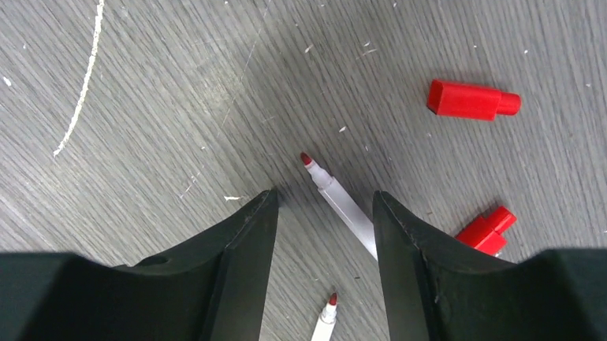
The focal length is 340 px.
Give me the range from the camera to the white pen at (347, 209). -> About 15.5cm.
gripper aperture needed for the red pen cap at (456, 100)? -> About 1.2cm.
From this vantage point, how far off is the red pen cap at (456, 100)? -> About 12.6cm.
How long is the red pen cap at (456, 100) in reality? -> About 3.5cm.
